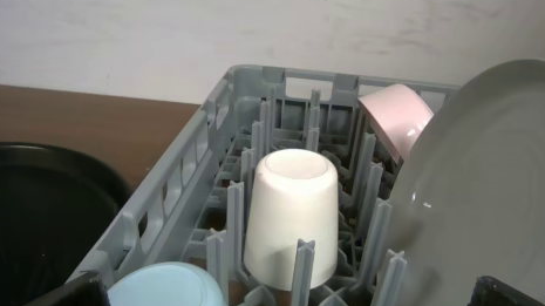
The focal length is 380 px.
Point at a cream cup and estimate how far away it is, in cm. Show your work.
Position in the image: (291, 221)
Opposite edges: (289, 290), (294, 149)
Size in the image = √((294 − 289)² + (290 − 149)²) = 141 px
True size ≈ 10.2 cm
Depth = focal length × true size / size in the image = 380 × 10.2 / 141 = 27.5 cm
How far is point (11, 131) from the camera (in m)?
0.508
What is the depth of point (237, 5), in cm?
56.4
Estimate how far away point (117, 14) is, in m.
0.583
